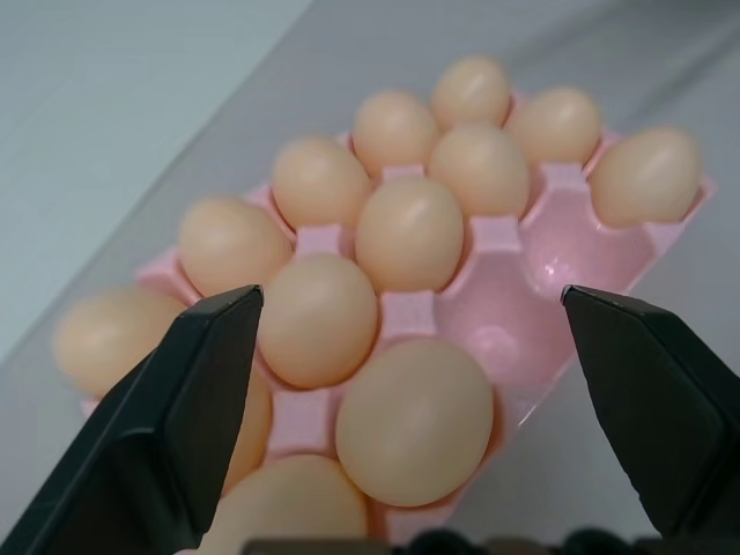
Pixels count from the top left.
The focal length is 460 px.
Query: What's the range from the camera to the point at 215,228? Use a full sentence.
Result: Along the camera's viewing axis, the point at 215,228 is 15.9 centimeters out.
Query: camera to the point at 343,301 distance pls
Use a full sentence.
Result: The point at 343,301 appears at a camera distance of 13.7 centimeters.
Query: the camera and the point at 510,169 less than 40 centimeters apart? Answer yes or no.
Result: yes
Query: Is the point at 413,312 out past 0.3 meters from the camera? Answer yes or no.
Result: no
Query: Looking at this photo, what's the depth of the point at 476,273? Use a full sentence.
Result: The point at 476,273 is at a depth of 15.8 centimeters.
